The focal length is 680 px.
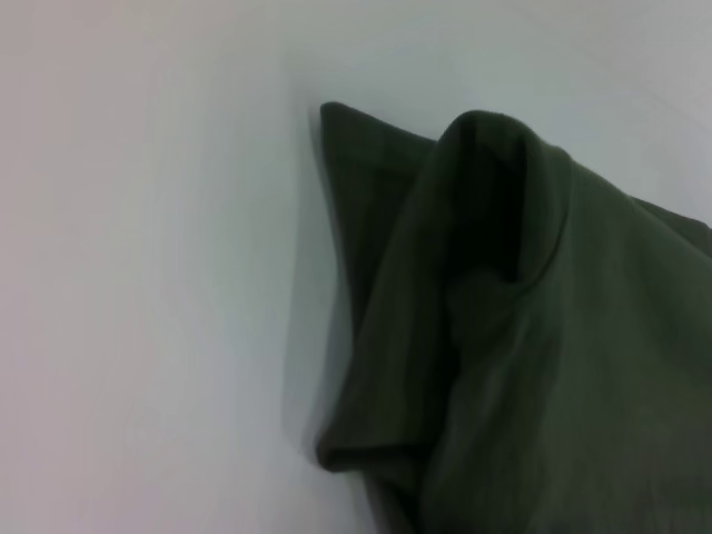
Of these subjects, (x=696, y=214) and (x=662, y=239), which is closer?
(x=662, y=239)

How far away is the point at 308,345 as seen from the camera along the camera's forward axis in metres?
0.197

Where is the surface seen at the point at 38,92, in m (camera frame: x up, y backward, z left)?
(0.046, -0.175, 0.079)

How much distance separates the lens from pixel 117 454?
0.156 meters

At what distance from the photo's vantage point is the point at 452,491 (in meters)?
0.182

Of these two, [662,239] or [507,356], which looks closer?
[507,356]

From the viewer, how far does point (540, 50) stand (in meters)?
0.341

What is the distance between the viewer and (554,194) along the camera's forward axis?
0.201m

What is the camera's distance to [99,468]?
15.2 centimetres

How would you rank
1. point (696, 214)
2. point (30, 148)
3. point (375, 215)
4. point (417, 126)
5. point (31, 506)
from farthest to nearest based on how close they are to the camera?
point (696, 214)
point (417, 126)
point (375, 215)
point (30, 148)
point (31, 506)

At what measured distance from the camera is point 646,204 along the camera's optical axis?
345mm

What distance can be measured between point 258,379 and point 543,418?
0.081 m

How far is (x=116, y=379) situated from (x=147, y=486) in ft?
0.084

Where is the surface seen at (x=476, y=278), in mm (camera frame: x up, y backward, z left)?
(-2, -203, -38)

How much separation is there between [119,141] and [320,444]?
0.324 feet

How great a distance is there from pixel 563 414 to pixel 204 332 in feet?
0.378

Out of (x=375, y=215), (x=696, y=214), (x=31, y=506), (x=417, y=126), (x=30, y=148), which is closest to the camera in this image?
(x=31, y=506)

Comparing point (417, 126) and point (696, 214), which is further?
point (696, 214)

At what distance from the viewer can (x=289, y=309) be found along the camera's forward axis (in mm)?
197

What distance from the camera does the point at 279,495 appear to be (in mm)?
175

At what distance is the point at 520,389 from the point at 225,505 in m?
0.084

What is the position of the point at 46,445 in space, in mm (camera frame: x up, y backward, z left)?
(-38, -148, 65)

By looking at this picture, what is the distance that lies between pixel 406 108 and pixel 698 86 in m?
0.282
